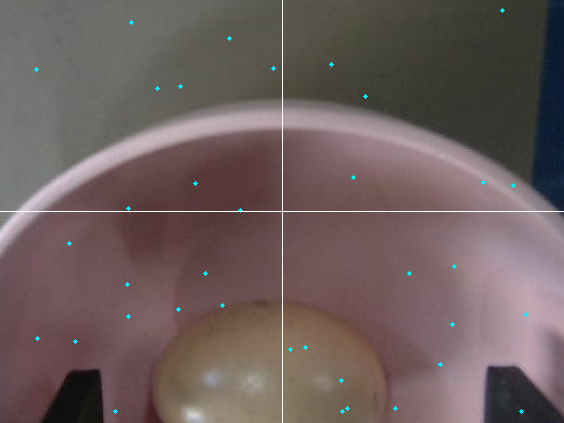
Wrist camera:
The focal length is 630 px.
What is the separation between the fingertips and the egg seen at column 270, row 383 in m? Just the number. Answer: 0.013
